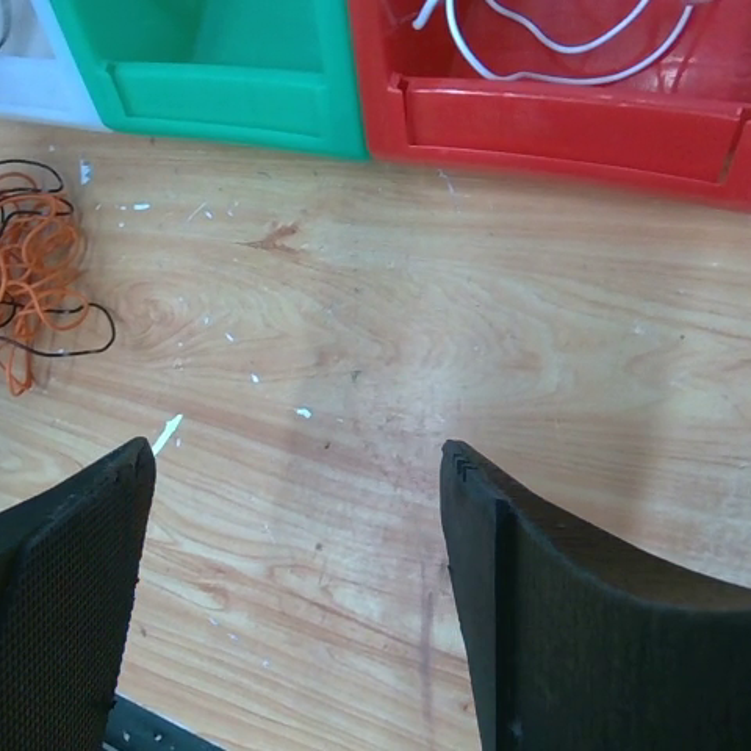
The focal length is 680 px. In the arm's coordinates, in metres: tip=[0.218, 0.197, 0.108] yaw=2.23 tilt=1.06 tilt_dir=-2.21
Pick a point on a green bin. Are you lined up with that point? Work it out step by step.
Green bin: pixel (205, 69)
Where the gripper would land if it went straight down: (431, 458)
Error right in the picture ≈ -0.065 m
Error up in the picture ≈ 0.138 m
Picture right, in the arm's axes = (cos(yaw), sin(yaw)) = (cos(2.23), sin(2.23)) = (-0.612, 0.790)
Picture up, in the arm's axes = (-sin(yaw), cos(yaw)) = (-0.790, -0.612)
Move = error right * picture right + error up * picture up = -0.065 * (-0.612, 0.790) + 0.138 * (-0.790, -0.612) = (-0.069, -0.136) m
Target = tip + move = (0.218, 0.197) + (-0.069, -0.136) = (0.149, 0.061) m
Distance to move = sqrt((-0.069)^2 + (-0.136)^2) = 0.153 m
Lined up (within 0.02 m)? 0.153 >= 0.02, so no
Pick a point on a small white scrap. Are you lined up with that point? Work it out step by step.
Small white scrap: pixel (172, 426)
Where the gripper would land if it went straight down: (431, 458)
Error right in the picture ≈ -0.114 m
Error up in the picture ≈ 0.013 m
Picture right, in the arm's axes = (cos(yaw), sin(yaw)) = (cos(2.23), sin(2.23)) = (-0.612, 0.790)
Picture up, in the arm's axes = (-sin(yaw), cos(yaw)) = (-0.790, -0.612)
Move = error right * picture right + error up * picture up = -0.114 * (-0.612, 0.790) + 0.013 * (-0.790, -0.612) = (0.059, -0.098) m
Target = tip + move = (0.218, 0.197) + (0.059, -0.098) = (0.277, 0.099) m
Distance to move = sqrt(0.059^2 + (-0.098)^2) = 0.114 m
Lined up (within 0.02 m)? 0.114 >= 0.02, so no
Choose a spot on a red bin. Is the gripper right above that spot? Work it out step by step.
Red bin: pixel (698, 129)
Where the gripper would land if it went straight down: (431, 458)
Error right in the picture ≈ 0.086 m
Error up in the picture ≈ 0.084 m
Picture right, in the arm's axes = (cos(yaw), sin(yaw)) = (cos(2.23), sin(2.23)) = (-0.612, 0.790)
Picture up, in the arm's axes = (-sin(yaw), cos(yaw)) = (-0.790, -0.612)
Move = error right * picture right + error up * picture up = 0.086 * (-0.612, 0.790) + 0.084 * (-0.790, -0.612) = (-0.119, 0.017) m
Target = tip + move = (0.218, 0.197) + (-0.119, 0.017) = (0.099, 0.214) m
Distance to move = sqrt((-0.119)^2 + 0.017^2) = 0.120 m
Lined up (within 0.02 m)? 0.120 >= 0.02, so no
